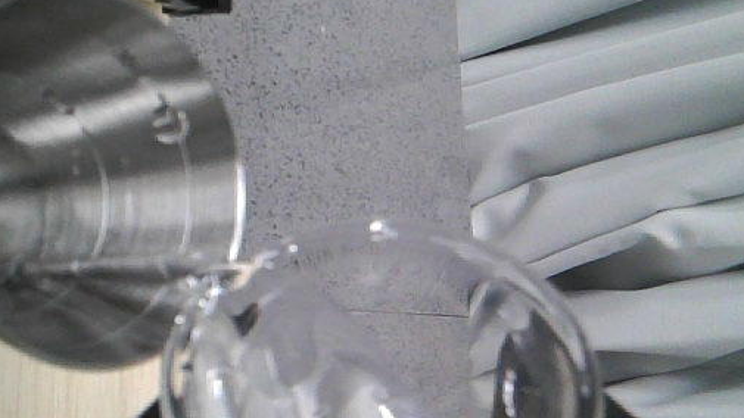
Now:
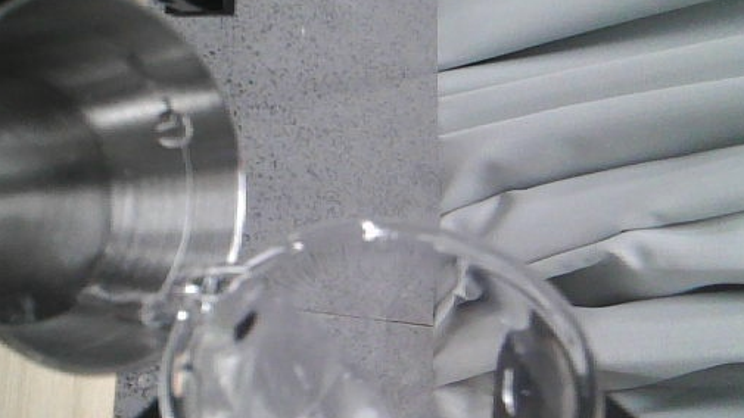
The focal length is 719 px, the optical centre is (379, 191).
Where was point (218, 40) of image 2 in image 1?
[240, 43]
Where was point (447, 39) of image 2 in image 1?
[466, 28]
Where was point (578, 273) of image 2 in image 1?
[615, 256]
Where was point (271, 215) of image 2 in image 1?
[302, 215]
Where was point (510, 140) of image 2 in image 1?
[536, 126]
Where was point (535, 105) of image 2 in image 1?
[560, 89]
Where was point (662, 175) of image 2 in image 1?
[694, 152]
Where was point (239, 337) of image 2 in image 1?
moved
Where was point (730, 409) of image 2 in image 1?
out of view
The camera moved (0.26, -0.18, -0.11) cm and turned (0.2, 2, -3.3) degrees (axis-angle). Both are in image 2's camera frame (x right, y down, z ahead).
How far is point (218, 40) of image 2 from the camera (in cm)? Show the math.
Match in image 1: (240, 43)
Lens distortion: small
With the camera's turn undone = (240, 43) rotated by (-0.2, -2, 3.3) degrees = (223, 36)
Parallax in x = 223 − 218 = 5 px, too small to triangulate
Estimated depth ≈ 33.3 cm
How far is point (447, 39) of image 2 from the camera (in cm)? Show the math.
Match in image 1: (466, 28)
Lens distortion: small
With the camera's turn undone = (466, 28) rotated by (-0.2, -2, 3.3) degrees = (450, 36)
Parallax in x = 450 − 447 = 3 px, too small to triangulate
Estimated depth ≈ 58.5 cm
